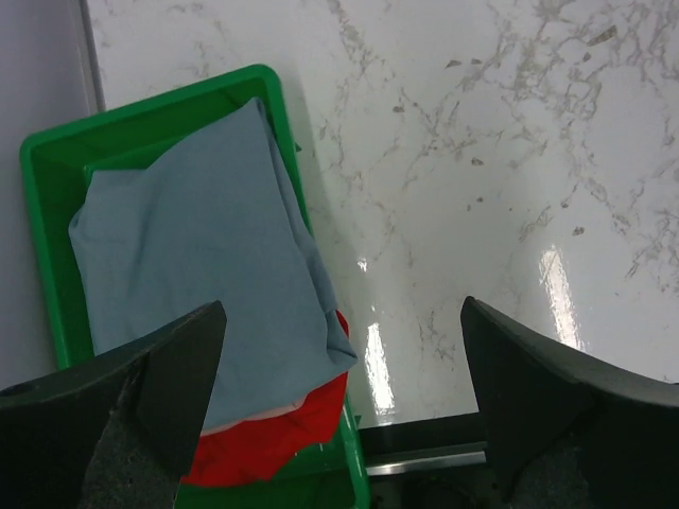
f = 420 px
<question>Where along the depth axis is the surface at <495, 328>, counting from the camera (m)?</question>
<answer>approx. 0.117 m</answer>
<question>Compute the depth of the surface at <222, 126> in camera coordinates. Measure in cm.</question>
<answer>approx. 32.7 cm</answer>
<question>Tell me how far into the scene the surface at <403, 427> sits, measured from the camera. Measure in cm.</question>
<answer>approx. 37.7 cm</answer>
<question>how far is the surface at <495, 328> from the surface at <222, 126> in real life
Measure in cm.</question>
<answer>approx. 28.1 cm</answer>
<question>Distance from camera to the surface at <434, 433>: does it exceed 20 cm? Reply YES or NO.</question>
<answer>YES</answer>
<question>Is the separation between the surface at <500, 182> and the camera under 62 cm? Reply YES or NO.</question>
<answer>YES</answer>
